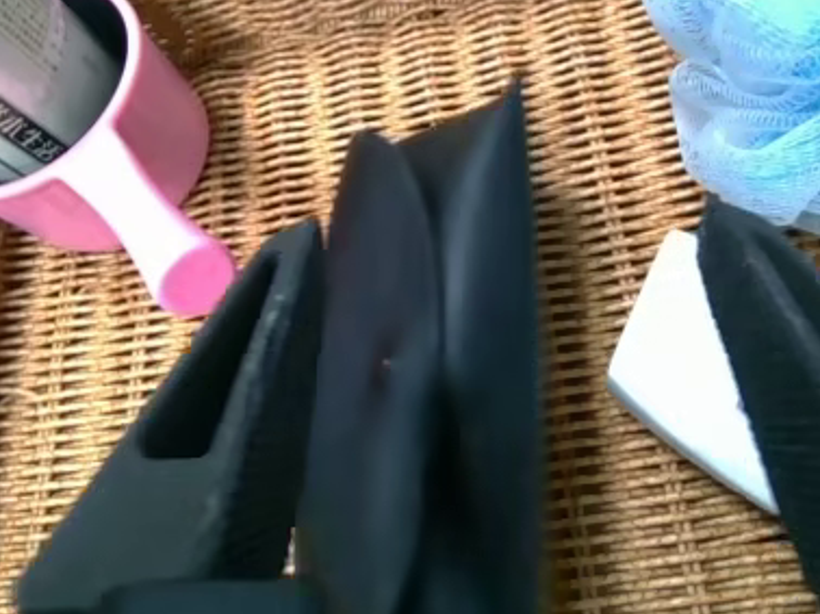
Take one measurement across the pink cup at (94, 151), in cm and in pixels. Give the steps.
Physical size: about 7.9 cm
Edges: (50, 241), (151, 40)
Size in pixels = sqrt((151 - 50)^2 + (241 - 40)^2) = 225 px
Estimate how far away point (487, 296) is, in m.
0.17
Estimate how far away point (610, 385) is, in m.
0.17
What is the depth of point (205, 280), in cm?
17.6
